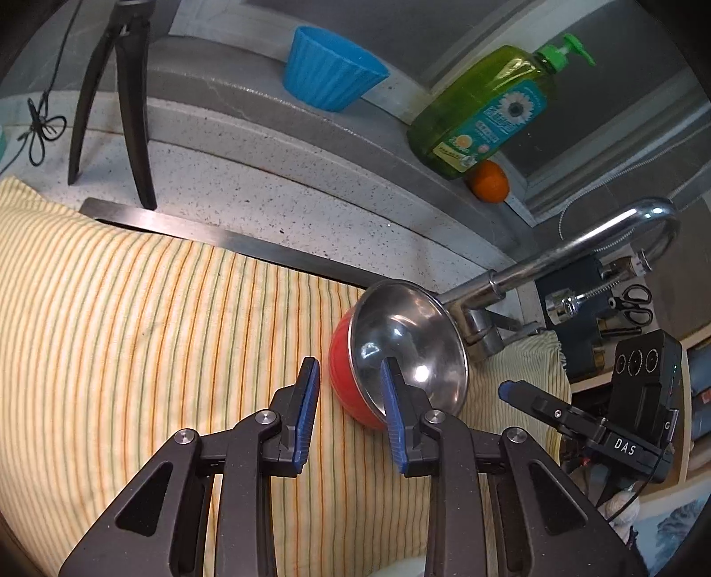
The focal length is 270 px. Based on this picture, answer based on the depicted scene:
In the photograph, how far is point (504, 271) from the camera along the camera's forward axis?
245mm

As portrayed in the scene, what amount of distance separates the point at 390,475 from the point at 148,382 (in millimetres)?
190

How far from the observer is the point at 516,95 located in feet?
0.63

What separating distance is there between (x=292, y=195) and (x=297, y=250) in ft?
0.25

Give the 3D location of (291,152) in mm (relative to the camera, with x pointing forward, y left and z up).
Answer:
(256, 63, 151)

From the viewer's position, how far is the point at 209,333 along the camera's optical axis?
0.520 feet

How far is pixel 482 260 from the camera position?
1.494ft

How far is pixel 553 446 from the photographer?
13.70 inches

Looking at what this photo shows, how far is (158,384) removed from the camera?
0.417ft

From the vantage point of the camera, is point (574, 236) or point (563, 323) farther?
point (563, 323)

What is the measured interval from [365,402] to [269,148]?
0.26 m

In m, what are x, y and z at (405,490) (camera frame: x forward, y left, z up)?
(0.186, -0.046, -0.167)

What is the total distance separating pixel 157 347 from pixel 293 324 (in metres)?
0.10

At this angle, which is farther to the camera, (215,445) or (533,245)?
(533,245)

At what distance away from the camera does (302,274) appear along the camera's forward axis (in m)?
0.23

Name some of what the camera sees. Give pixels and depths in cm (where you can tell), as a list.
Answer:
- black tripod [124, 97]
- green soap bottle [480, 111]: 22.4 cm
- blue ribbed bowl [331, 66]: 18.1 cm
- orange [489, 179]: 33.8 cm
- steel faucet [555, 262]: 20.1 cm
- yellow striped cloth [133, 320]: 13.1 cm

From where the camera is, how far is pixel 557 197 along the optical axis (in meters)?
0.46

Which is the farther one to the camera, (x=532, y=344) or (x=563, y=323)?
(x=563, y=323)
